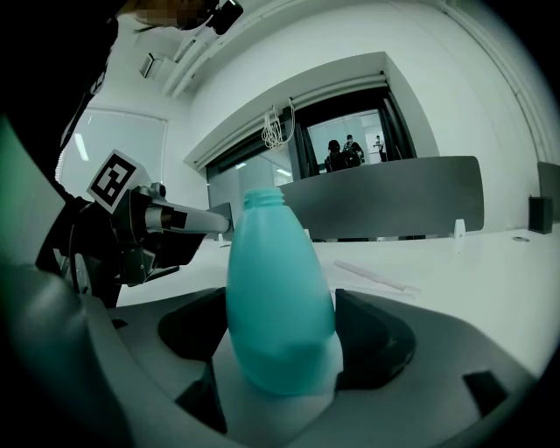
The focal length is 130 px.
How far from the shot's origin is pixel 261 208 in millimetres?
75

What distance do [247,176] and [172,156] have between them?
1005mm

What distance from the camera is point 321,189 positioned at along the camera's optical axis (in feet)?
1.49

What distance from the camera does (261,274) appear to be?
6.3 centimetres

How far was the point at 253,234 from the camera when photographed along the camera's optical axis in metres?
0.07

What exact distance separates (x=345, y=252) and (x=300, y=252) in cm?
33.6

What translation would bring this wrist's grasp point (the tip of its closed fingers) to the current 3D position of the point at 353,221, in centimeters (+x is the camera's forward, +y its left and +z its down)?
(30.7, -24.9, -6.5)

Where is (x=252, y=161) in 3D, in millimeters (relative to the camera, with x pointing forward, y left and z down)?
(1489, 348, -772)

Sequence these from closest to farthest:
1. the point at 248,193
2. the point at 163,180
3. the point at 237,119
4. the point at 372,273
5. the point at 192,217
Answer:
the point at 248,193 < the point at 192,217 < the point at 372,273 < the point at 237,119 < the point at 163,180

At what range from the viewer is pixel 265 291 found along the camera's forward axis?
6.0 cm

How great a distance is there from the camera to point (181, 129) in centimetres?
129.8

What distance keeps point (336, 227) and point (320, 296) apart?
42.3 centimetres

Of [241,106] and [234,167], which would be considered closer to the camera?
[241,106]

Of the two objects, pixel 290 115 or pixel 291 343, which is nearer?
pixel 291 343

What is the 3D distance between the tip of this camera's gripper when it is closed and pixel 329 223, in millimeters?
402

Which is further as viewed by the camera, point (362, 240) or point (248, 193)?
point (362, 240)

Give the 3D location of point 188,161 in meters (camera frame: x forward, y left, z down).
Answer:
(1.415, 1.203, -0.830)

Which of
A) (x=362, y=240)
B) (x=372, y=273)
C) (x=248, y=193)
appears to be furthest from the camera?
(x=362, y=240)

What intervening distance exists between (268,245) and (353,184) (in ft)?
1.42

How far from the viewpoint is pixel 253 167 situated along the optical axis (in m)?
1.50

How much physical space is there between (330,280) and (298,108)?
113.5 cm

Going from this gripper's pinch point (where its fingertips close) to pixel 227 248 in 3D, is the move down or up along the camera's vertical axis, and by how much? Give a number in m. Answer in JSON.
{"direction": "down", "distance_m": 0.062}

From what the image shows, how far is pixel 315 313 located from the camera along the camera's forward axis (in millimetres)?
61

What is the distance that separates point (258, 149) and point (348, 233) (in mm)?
1418

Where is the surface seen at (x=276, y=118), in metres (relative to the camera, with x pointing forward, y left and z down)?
(0.864, 0.040, -0.829)

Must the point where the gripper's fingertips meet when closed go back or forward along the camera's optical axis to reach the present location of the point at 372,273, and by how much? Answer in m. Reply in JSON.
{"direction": "forward", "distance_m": 0.099}

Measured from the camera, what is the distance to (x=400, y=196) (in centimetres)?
31.8
